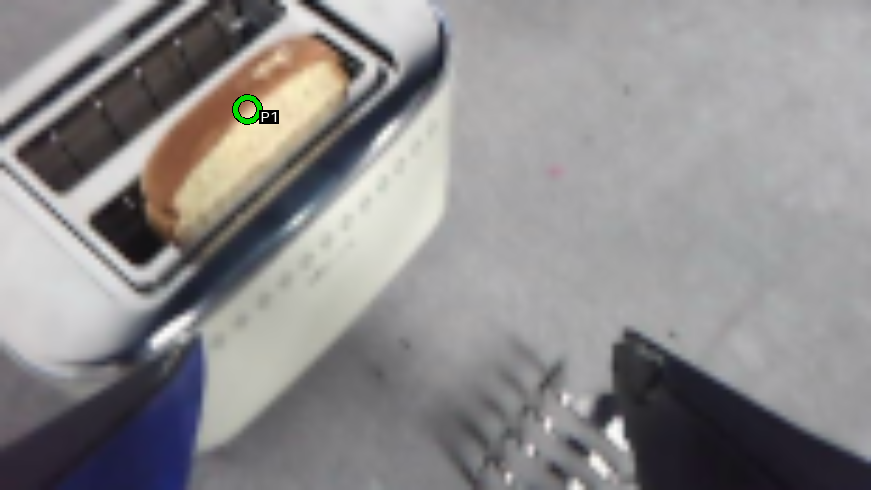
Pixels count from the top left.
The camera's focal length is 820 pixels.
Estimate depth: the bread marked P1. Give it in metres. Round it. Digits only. 0.34
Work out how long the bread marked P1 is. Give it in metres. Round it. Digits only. 0.11
